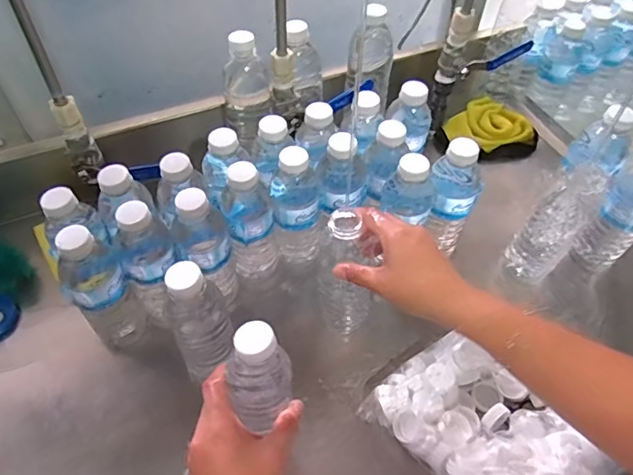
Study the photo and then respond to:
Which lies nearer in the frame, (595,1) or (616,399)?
(616,399)

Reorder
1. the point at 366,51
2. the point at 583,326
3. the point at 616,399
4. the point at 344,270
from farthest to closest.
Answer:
the point at 366,51 > the point at 583,326 > the point at 344,270 > the point at 616,399

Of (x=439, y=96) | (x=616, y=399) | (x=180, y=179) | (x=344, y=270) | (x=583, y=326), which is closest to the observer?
(x=616, y=399)

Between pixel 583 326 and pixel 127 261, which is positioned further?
pixel 583 326

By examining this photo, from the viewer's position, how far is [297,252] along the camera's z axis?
63.8 centimetres

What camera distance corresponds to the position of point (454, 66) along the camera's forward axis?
686 millimetres

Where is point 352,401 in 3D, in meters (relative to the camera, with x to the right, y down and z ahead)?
(0.039, 0.178, 0.546)

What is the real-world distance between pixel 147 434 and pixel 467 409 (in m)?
0.33

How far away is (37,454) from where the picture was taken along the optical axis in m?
0.50

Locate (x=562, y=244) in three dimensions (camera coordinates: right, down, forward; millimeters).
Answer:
(276, 7, 570)

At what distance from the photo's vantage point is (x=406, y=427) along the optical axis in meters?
0.50

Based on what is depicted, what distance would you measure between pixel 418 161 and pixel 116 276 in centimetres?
33.0

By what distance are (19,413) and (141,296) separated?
171 millimetres

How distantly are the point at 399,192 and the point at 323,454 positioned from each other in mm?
295

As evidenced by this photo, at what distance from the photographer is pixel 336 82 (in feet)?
2.49

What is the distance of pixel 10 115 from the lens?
679mm

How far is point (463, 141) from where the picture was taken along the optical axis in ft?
1.78

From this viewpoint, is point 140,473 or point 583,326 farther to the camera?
point 583,326

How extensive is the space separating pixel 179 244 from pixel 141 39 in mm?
346

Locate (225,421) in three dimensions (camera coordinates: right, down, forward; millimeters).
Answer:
(-73, 146, 395)

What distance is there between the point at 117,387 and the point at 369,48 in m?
0.52

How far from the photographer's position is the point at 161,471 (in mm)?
501

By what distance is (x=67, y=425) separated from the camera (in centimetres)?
51.4
